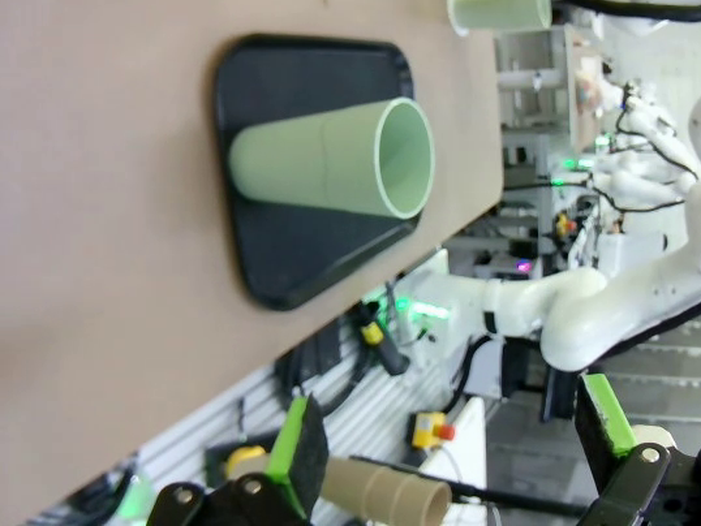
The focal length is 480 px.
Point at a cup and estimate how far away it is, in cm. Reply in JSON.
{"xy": [360, 158], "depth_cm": 30.8}
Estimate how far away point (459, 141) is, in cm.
81.9
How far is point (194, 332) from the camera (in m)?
0.360
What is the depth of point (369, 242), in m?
0.585
